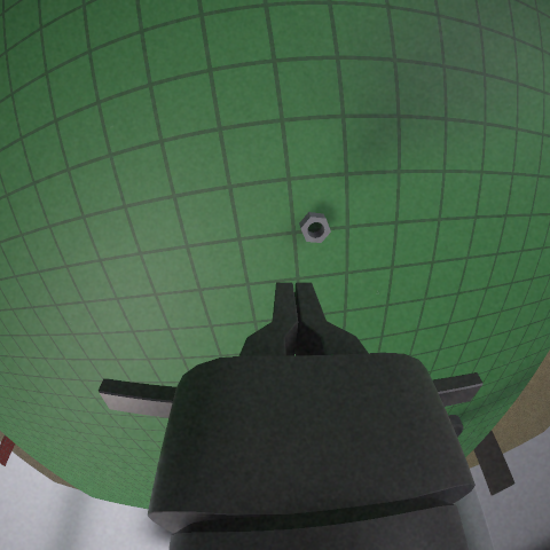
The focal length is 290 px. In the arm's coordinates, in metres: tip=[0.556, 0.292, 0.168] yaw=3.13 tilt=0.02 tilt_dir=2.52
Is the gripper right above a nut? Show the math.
Nut: at (319, 234)
Where the gripper would land: (281, 236)
Offset right in the picture ≈ 0.023 m
Offset up in the picture ≈ 0.003 m
Picture right, in the arm's axes = (cos(yaw), sin(yaw)) = (cos(3.13), sin(3.13)) = (-1.000, 0.012)
Picture up, in the arm's axes = (-sin(yaw), cos(yaw)) = (-0.012, -1.000)
Move = offset right · picture right + offset up · picture up = 0.023 · (-1.000, 0.012) + 0.003 · (-0.012, -1.000) = (-0.023, -0.003) m
Target = tip + move = (0.556, 0.292) + (-0.023, -0.003) = (0.533, 0.289) m
Distance to move = √((-0.023)² + (-0.003)²) = 0.023 m
Lined up (within 0.02 m)? 0.023 ≥ 0.02, so no
